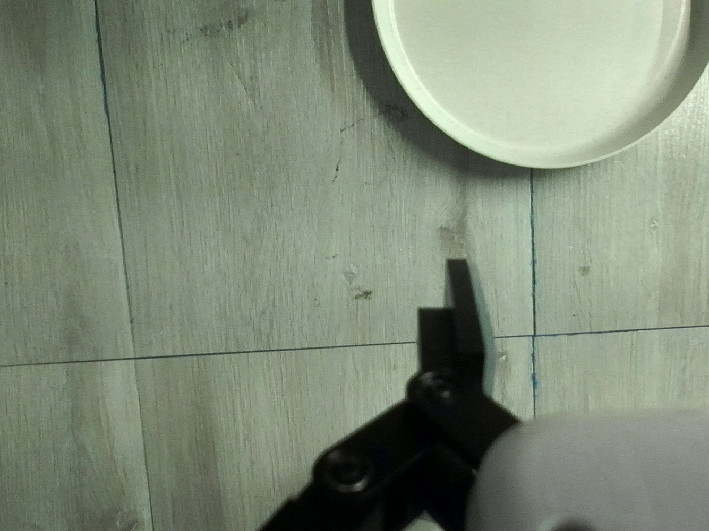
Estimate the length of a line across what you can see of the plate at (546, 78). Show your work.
Real size ~ 21.2 cm
Edges: (401, 84), (694, 84)
Size in the image = 694 - 401 = 293 px
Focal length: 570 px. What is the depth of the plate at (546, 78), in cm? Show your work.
Distance from the camera = focal length * real size / size in the image = 570 * 21.2 / 293 = 41.2 cm
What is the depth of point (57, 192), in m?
0.418
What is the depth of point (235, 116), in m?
0.417
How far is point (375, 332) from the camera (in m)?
0.444
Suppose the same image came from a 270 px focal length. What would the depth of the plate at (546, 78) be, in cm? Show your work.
Distance from the camera = focal length * real size / size in the image = 270 * 21.2 / 293 = 19.5 cm
